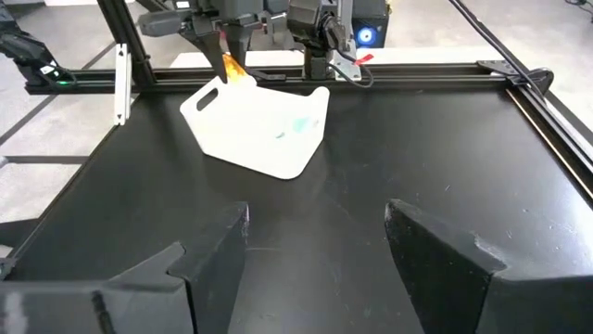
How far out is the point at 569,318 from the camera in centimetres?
4.3

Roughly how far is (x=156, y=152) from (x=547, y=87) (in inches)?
28.96

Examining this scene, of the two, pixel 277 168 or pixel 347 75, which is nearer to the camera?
pixel 277 168

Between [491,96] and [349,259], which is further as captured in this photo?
[491,96]

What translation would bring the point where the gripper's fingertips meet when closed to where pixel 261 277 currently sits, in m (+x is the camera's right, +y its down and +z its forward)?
(-0.048, 0.110, 0.236)

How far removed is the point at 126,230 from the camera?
406 millimetres

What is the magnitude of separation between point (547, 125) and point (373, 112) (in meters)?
0.282

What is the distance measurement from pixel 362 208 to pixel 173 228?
255mm

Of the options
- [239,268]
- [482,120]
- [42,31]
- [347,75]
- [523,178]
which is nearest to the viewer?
[239,268]

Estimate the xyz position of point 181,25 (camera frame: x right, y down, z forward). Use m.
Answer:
(-0.131, -0.163, 0.348)

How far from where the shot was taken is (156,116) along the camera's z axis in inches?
23.66

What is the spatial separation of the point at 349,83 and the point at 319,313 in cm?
45.9

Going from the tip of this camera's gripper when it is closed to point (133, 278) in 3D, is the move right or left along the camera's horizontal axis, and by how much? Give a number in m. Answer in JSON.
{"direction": "left", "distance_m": 0.042}

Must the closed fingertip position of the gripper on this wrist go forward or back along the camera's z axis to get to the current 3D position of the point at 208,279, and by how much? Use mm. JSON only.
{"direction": "back", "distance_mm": 41}

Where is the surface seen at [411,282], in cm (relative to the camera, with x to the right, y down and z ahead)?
(3.5, 3.4, 8.8)

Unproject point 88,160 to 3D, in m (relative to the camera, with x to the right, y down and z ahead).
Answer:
(-0.356, -0.010, 0.518)

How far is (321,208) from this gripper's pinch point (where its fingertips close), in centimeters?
30.6

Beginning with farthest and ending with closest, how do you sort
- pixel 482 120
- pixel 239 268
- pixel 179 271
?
pixel 482 120 > pixel 239 268 > pixel 179 271

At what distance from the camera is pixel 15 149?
192.9 cm

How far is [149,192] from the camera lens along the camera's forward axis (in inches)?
17.80

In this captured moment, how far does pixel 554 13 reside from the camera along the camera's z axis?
3.100 meters

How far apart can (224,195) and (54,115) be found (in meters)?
2.461

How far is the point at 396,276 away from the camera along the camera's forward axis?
335 millimetres

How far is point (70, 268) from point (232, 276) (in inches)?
15.53

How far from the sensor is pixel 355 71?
0.615 m

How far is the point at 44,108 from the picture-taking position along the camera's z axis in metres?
2.293

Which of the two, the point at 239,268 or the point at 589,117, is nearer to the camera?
the point at 239,268
